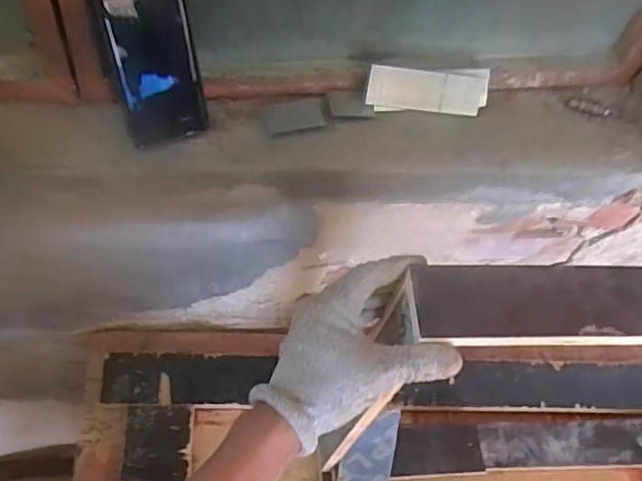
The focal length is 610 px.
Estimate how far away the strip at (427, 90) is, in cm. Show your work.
Endpoints: (366, 87), (488, 93)
Physical span: about 12.0 cm
Apparent span = sqrt((488 - 366)^2 + (93 - 87)^2) = 122 px
Depth = focal length * physical span / apparent span = 610 * 12.0 / 122 = 60.0 cm
